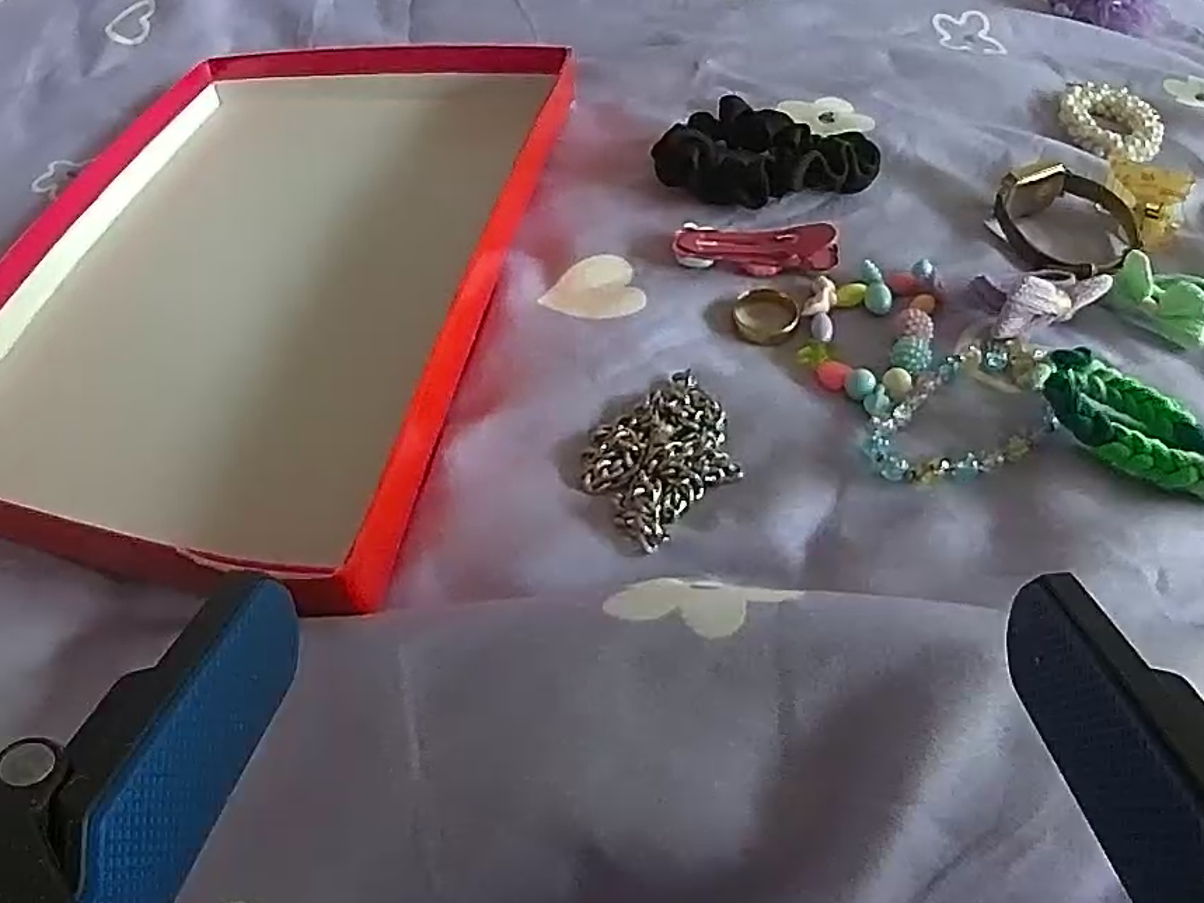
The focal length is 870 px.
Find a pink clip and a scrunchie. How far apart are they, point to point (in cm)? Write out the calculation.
Pink clip: at (757, 248), depth ≈ 30.2 cm
Scrunchie: at (764, 157), depth ≈ 32.3 cm
Difference in the image plane ≈ 3.8 cm
Depth difference = 32.3 − 30.2 = 2.1 cm
Distance = √(difference in the image plane² + depth difference²) = √(3.8² + 2.1²) = 4.3 cm
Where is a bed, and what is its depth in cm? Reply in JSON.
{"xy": [554, 886], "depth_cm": 13.6}
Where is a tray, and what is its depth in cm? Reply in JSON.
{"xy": [470, 311], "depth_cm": 26.9}
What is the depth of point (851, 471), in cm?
23.4
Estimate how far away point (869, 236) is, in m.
0.319
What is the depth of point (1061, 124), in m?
0.379
